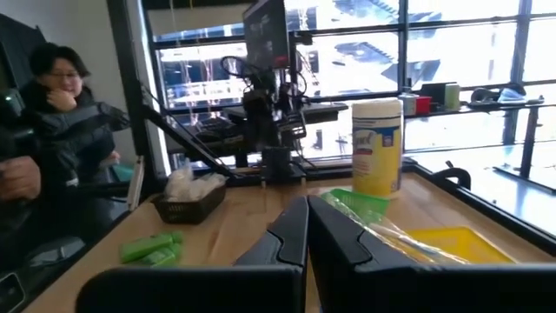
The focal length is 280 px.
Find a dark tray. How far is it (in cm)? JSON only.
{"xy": [176, 212], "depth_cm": 56.9}
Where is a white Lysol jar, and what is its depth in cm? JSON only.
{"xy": [377, 116], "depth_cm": 56.7}
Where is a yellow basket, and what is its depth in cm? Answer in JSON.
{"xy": [458, 240], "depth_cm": 36.9}
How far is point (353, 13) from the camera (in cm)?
335.8
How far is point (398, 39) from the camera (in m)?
3.44
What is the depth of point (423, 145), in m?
3.50
